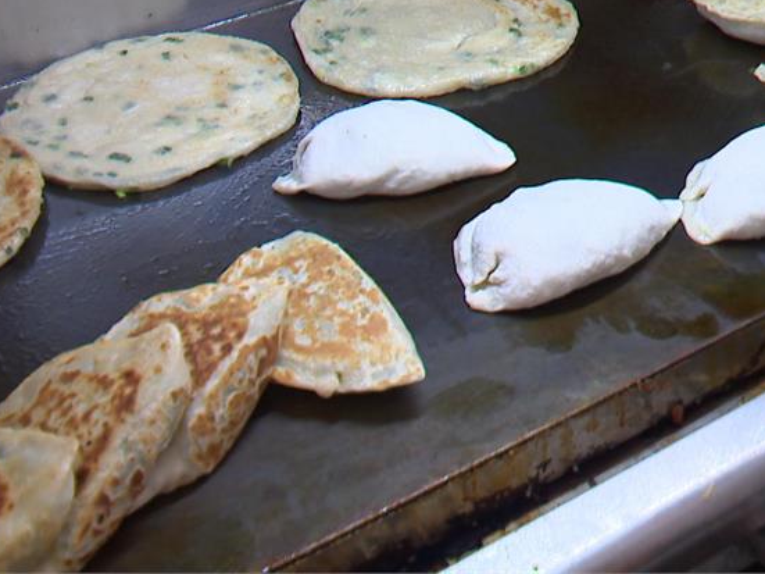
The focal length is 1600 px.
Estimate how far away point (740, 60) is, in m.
1.14
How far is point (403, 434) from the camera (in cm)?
84.6
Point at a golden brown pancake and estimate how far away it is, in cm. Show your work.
Location: (104, 425)
Edge pixels: (61, 569), (132, 338)
Size in the image = √((132 - 61)² + (569 - 338)²) = 242 px
Real size ≈ 12.2 cm
Distance from the camera = focal length × real size / size in the image = 1600 × 12.2 / 242 = 80.7 cm
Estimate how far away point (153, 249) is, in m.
0.96
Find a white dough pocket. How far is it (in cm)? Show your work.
Location: (392, 152)
Edge pixels: (275, 182), (503, 142)
Size in the image = √((503 - 275)² + (182 - 142)²) = 231 px
Real size ≈ 14.4 cm
Distance from the camera = focal length × real size / size in the image = 1600 × 14.4 / 231 = 99.7 cm
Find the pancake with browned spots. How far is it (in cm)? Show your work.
Location: (429, 28)
Edge pixels: (296, 35), (578, 22)
Size in the image = √((578 - 296)² + (35 - 22)²) = 282 px
Real size ≈ 20.3 cm
Distance from the camera = focal length × real size / size in the image = 1600 × 20.3 / 282 = 115.2 cm
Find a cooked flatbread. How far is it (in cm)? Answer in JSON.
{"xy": [153, 110], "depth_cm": 106.0}
